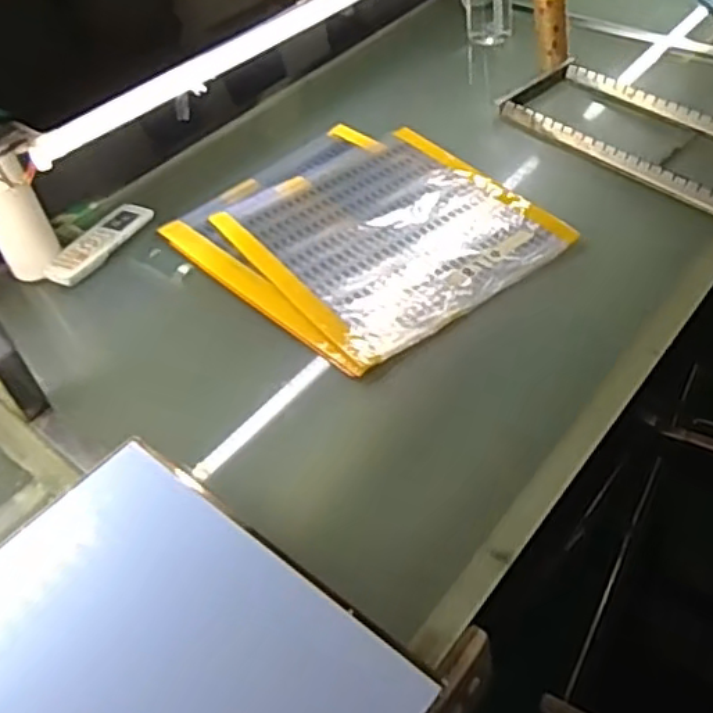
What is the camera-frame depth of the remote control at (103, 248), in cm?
105.3
